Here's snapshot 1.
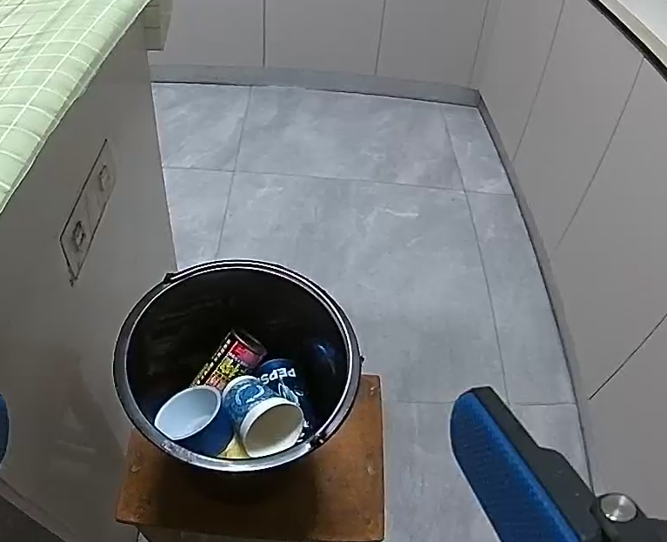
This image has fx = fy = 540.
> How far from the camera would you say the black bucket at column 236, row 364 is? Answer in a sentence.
I'd say 60.7 cm.
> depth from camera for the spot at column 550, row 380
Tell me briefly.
Roughly 132.3 cm.
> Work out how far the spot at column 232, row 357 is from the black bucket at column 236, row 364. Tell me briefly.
About 0.9 cm apart.
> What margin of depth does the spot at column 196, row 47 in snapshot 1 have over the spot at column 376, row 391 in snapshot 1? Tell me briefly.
Around 110.8 cm, I think.
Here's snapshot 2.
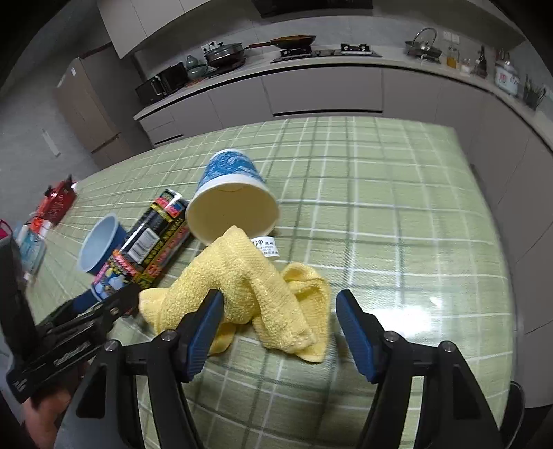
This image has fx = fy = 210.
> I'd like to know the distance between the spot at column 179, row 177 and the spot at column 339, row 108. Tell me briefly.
About 130.6 cm.
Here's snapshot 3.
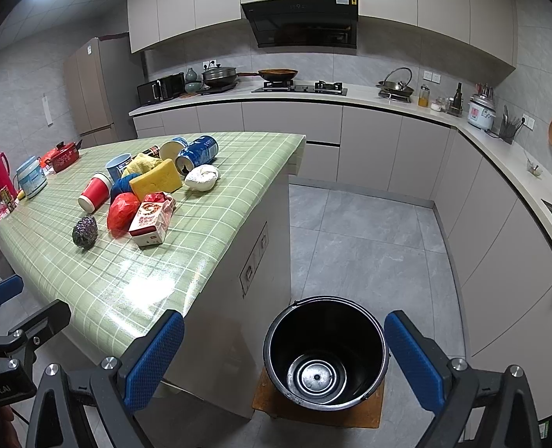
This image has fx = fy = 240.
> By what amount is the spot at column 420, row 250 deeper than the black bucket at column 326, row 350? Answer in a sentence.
My estimate is 86.2 cm.
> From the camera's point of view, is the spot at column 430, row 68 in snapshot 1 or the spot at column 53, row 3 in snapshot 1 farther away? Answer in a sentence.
It would be the spot at column 430, row 68 in snapshot 1.
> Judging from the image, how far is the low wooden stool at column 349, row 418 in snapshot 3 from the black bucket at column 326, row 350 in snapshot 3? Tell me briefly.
Roughly 20.9 cm.
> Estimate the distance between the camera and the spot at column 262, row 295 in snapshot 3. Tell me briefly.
Roughly 67.7 cm from the viewpoint.
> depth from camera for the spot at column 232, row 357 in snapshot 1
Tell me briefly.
Depth: 60.9 cm.
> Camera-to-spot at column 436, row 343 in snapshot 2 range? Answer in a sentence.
Its depth is about 10.2 cm.
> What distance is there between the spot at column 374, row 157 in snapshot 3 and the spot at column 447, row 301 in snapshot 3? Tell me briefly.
Straight line: 116.5 cm.
